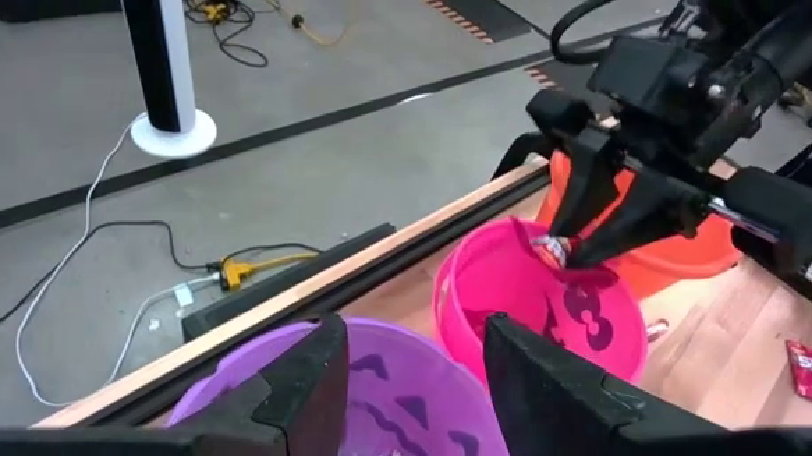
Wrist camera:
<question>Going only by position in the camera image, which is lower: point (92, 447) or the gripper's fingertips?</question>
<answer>Point (92, 447)</answer>
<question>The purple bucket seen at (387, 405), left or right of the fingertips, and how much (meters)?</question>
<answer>Left by 0.004 metres</answer>
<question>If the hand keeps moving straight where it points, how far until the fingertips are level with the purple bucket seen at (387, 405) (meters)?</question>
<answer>About 0.154 metres</answer>
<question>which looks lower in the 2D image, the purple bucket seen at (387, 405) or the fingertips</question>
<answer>The purple bucket seen at (387, 405)</answer>
